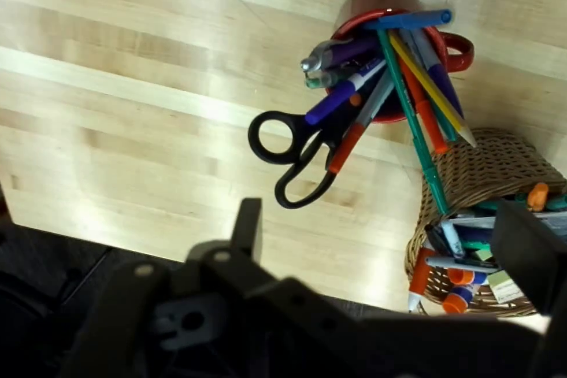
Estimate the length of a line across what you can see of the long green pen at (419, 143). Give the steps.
Physical span ≈ 15.0 cm
Edge pixels: (379, 30), (444, 214)
Span in pixels = sqrt((444 - 379)^2 + (214 - 30)^2) = 195 px
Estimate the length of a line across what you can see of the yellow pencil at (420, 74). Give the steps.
Physical span ≈ 10.5 cm
Edge pixels: (388, 33), (476, 146)
Span in pixels = sqrt((476 - 388)^2 + (146 - 33)^2) = 143 px
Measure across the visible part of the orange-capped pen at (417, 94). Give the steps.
Physical span ≈ 7.9 cm
Edge pixels: (401, 57), (443, 153)
Span in pixels = sqrt((443 - 401)^2 + (153 - 57)^2) = 105 px
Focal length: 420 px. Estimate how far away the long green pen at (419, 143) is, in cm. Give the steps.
Depth = focal length * physical span / span in pixels = 420 * 15.0 / 195 = 32.3 cm
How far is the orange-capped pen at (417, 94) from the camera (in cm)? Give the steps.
Depth = focal length * physical span / span in pixels = 420 * 7.9 / 105 = 31.6 cm
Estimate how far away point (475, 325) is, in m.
0.093
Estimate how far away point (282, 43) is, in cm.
39.1
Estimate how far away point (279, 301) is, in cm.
8.8
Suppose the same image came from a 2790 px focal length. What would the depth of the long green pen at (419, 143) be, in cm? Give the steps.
Depth = focal length * physical span / span in pixels = 2790 * 15.0 / 195 = 214.6 cm
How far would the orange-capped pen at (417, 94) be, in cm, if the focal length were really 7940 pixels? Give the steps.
Depth = focal length * physical span / span in pixels = 7940 * 7.9 / 105 = 597.4 cm
